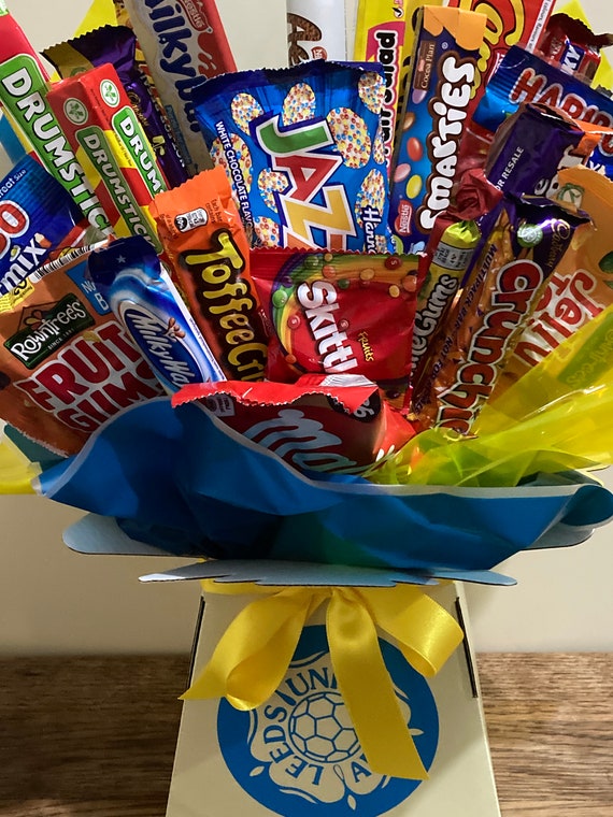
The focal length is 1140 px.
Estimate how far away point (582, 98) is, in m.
0.597
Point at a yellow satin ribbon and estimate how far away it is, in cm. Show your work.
Location: (350, 656)
Opposite edges: (221, 639), (433, 673)
Apparent size = sqrt((433 - 221)^2 + (673 - 639)^2) = 215 px
Real size: about 12.0 cm
Distance from the camera = focal length * real size / apparent size = 1140 * 12.0 / 215 = 63.6 cm
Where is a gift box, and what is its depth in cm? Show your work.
Location: (325, 739)
Opposite edges: (180, 735), (483, 732)
Apparent size = sqrt((483 - 180)^2 + (735 - 732)^2) = 303 px
Real size: about 17.5 cm
Distance from the camera = focal length * real size / apparent size = 1140 * 17.5 / 303 = 65.8 cm
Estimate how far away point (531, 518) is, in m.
0.558
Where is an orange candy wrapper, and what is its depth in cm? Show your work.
Location: (214, 269)
Opposite edges: (188, 181), (248, 378)
Apparent size = sqrt((248 - 188)^2 + (378 - 181)^2) = 206 px
Real size: about 10.0 cm
Distance from the camera = focal length * real size / apparent size = 1140 * 10.0 / 206 = 55.3 cm
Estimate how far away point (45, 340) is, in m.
0.559
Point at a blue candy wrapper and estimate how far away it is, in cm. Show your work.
Location: (302, 153)
Opposite edges: (236, 73), (384, 252)
Apparent size = sqrt((384 - 236)^2 + (252 - 73)^2) = 232 px
Real size: about 11.9 cm
Distance from the camera = focal length * real size / apparent size = 1140 * 11.9 / 232 = 58.5 cm
